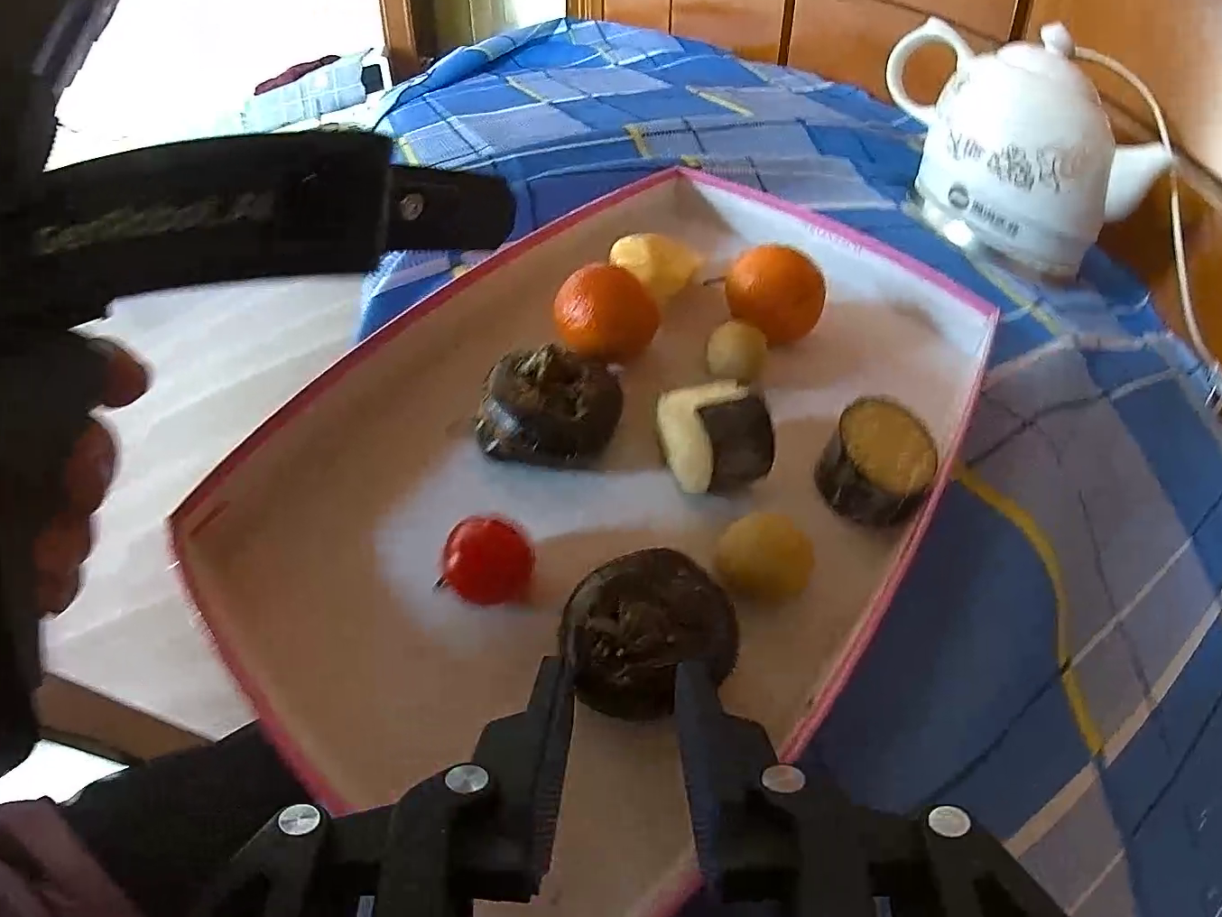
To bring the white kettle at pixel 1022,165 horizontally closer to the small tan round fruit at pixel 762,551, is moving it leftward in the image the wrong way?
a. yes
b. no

b

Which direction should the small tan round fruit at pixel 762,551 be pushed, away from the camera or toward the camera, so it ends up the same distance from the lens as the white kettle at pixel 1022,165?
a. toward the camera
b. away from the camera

b

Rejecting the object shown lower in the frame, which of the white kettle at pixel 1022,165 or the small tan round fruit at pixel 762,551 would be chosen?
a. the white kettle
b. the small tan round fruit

a

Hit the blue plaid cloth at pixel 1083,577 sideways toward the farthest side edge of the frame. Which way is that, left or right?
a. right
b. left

b

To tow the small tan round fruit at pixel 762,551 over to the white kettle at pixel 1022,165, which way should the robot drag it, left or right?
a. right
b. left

a

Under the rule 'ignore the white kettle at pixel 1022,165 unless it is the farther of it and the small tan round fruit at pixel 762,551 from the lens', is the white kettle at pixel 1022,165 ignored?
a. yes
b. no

b

